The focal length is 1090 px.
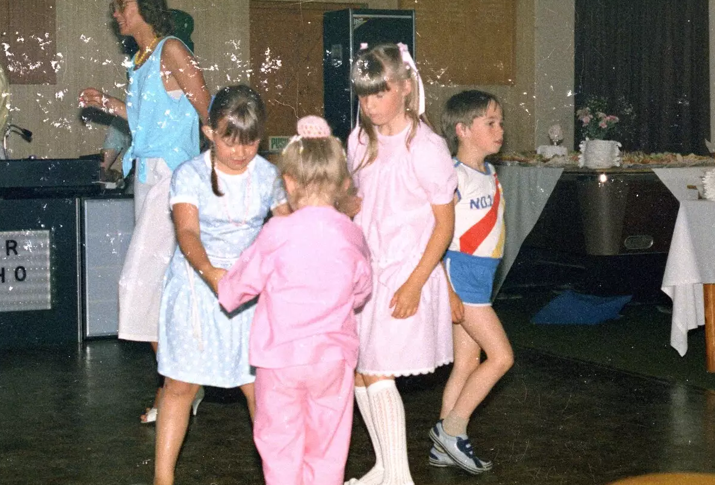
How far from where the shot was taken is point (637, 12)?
9037 millimetres

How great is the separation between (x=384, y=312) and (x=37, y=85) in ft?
22.6

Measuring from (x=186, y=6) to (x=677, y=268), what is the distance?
19.1ft

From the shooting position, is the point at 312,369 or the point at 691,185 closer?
the point at 312,369

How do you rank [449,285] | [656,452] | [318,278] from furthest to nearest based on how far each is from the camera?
[656,452] → [449,285] → [318,278]

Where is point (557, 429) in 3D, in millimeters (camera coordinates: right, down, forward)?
(679, 636, 3716)

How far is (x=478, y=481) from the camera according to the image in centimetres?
312

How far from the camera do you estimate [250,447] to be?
3489 millimetres

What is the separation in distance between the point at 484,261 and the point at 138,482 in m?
1.17

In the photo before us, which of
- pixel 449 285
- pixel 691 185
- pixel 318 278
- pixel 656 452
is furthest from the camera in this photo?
pixel 691 185

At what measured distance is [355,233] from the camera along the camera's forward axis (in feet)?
7.93

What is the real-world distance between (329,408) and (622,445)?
1.49m

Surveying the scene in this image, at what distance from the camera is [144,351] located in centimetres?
520

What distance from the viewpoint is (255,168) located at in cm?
268

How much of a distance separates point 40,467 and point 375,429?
1.12 meters

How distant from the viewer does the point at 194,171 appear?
262 cm

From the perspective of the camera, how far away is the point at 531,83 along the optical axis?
10561 mm

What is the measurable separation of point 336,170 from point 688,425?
1.99 metres

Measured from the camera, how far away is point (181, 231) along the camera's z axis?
2.58 meters

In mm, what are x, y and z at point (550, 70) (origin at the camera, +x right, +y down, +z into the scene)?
(1829, -1630, 10284)

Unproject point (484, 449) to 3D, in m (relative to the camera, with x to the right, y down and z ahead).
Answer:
(0.40, 0.66, 3.47)

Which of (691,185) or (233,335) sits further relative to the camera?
(691,185)

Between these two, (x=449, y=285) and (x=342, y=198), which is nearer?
(x=342, y=198)
